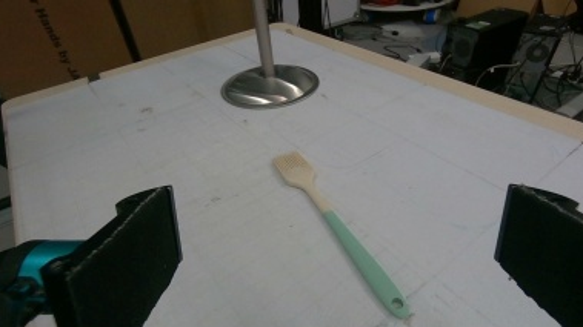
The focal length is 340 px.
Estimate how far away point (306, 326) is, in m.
0.222
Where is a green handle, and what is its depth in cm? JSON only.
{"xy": [391, 297], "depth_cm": 22.8}
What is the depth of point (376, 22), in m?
2.745
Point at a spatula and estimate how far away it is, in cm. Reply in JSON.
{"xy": [293, 166], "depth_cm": 34.2}
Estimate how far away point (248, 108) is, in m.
0.458
